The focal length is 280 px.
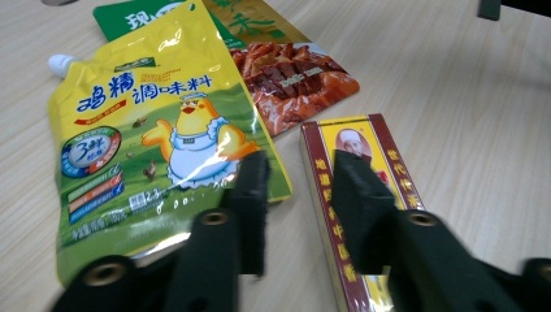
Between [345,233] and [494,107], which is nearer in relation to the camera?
[345,233]

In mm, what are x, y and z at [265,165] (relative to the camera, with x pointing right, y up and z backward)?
(-3, -3, -98)

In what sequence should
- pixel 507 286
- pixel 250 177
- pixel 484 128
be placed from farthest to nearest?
1. pixel 484 128
2. pixel 250 177
3. pixel 507 286

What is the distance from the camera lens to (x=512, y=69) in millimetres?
257

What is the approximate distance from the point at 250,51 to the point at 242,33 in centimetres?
3.4

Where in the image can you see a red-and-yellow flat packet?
(325, 182)

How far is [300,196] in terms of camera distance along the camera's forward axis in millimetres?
190

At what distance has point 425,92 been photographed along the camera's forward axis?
24.1 centimetres

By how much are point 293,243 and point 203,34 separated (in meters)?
0.190

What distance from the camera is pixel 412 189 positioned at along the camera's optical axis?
6.55 inches

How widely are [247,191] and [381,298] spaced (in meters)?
0.101

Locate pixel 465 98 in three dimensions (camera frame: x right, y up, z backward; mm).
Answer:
(162, 50, -238)

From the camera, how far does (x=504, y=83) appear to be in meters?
0.248

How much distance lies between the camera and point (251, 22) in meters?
0.286

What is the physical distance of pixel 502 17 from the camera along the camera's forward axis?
30.0cm

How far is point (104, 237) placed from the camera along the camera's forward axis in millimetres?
156

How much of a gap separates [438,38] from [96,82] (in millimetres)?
317

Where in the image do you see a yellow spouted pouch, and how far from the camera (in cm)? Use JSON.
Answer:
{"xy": [156, 137], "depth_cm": 18.4}

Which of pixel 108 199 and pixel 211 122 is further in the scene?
pixel 211 122
